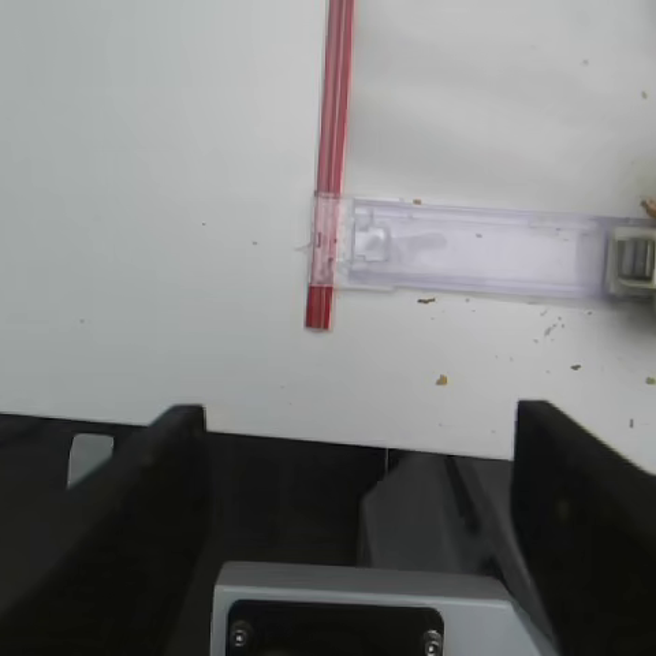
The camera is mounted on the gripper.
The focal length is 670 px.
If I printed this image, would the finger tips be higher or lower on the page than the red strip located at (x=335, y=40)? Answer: lower
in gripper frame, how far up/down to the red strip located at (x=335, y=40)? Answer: 6.7 centimeters up
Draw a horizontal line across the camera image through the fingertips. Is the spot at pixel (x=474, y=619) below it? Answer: yes
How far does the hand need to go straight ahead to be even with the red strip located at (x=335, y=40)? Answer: 18.9 centimeters
